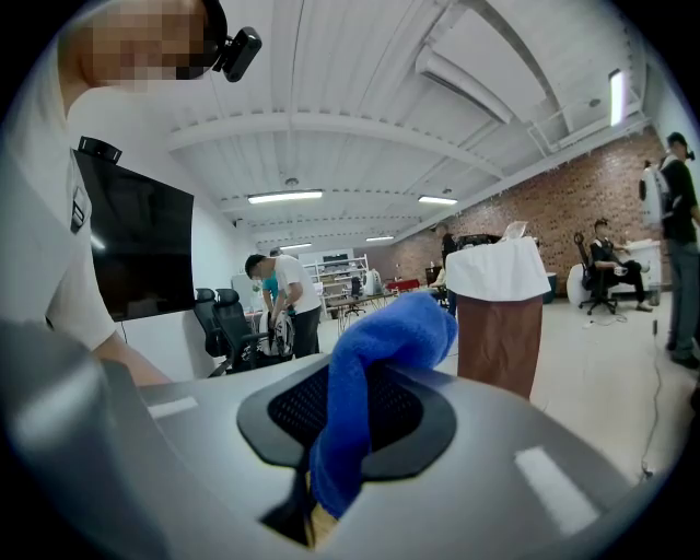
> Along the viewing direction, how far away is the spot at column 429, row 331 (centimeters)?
9 centimeters.
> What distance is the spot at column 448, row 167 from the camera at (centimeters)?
271 centimeters.
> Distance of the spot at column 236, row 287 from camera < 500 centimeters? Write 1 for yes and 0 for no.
1
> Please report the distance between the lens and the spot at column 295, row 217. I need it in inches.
161 inches.
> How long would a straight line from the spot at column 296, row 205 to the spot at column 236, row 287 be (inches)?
86 inches.
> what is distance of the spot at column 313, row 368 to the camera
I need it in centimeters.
8 centimeters.
